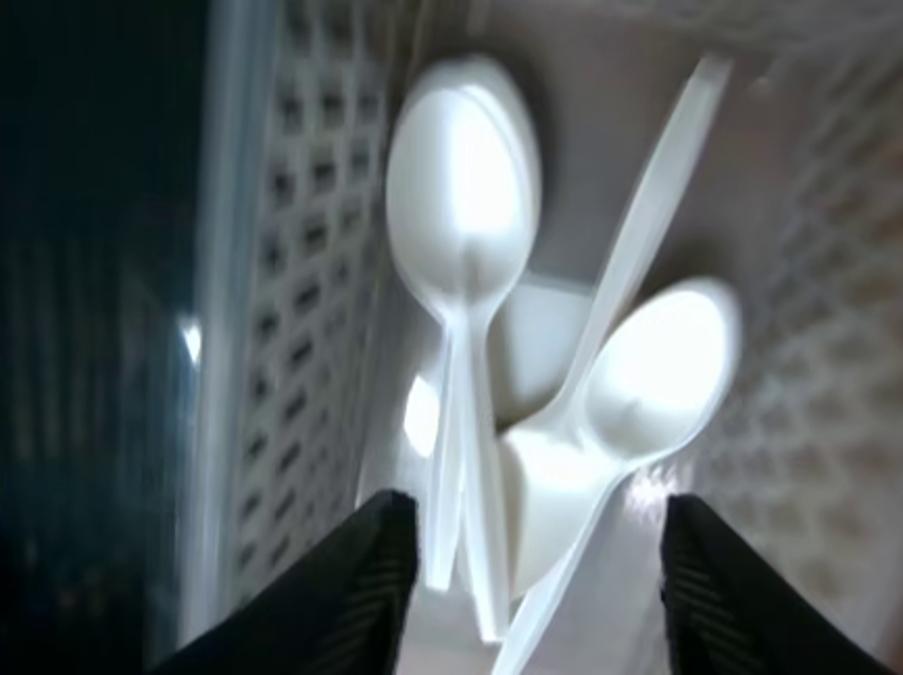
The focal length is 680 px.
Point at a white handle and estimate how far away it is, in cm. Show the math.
Position in the image: (670, 167)
Endpoints: (564, 399), (718, 60)
Size in the image = √((718 - 564)² + (399 - 60)²) = 372 px
Physical size ≈ 10.7 cm
Distance from the camera = focal length × physical size / size in the image = 680 × 10.7 / 372 = 19.6 cm
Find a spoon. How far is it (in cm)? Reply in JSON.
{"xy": [466, 188], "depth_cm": 17.7}
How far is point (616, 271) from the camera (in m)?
0.198
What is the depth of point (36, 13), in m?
0.185
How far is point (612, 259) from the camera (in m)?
0.198
